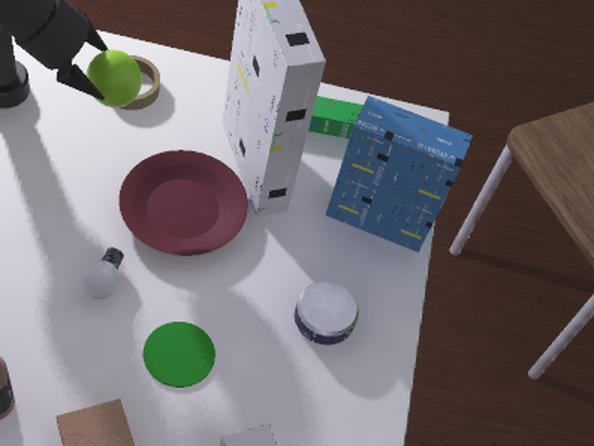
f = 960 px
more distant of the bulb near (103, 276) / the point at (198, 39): The point at (198, 39)
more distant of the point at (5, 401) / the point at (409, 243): The point at (409, 243)
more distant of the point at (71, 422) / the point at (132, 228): The point at (132, 228)
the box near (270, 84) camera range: 124 cm
